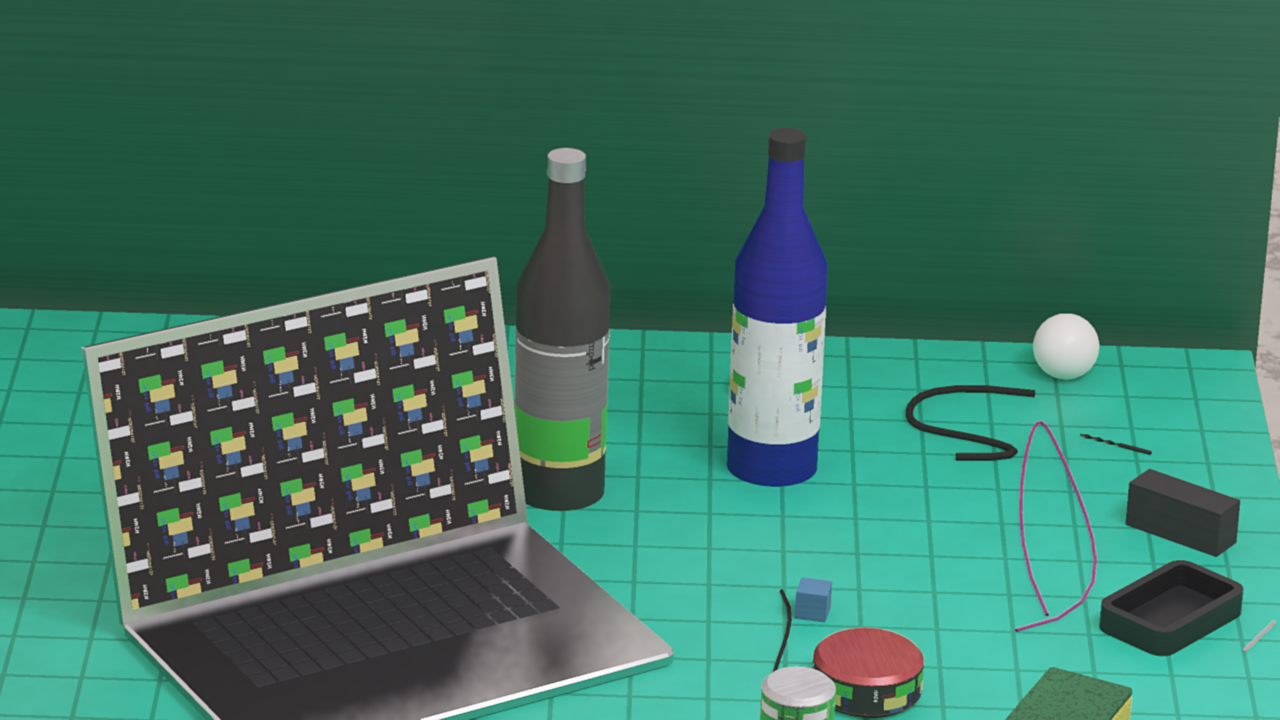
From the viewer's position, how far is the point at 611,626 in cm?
375.0

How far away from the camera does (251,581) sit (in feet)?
12.411

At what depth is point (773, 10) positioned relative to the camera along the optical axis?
4.156 m

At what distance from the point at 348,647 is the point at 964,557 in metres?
0.524

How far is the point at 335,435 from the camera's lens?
3.801 meters

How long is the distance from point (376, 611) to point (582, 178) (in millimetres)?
386

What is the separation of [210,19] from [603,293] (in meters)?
0.510

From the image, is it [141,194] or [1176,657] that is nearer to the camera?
[1176,657]

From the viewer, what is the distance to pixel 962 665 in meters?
3.736

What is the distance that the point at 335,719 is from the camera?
361.2cm

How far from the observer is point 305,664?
3.682 metres

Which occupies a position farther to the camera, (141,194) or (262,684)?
(141,194)

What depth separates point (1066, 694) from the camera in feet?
11.894

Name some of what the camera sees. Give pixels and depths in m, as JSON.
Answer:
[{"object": "bottle", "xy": [562, 351], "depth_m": 3.878}, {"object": "can", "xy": [871, 671], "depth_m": 3.654}]

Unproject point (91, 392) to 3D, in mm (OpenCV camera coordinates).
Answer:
(-420, 25, 3692)

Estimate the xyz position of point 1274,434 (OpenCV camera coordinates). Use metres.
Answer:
(0.801, 0.094, 6.091)

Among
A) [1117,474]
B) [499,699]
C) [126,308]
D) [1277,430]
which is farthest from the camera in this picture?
[1277,430]

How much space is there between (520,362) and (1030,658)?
487 mm
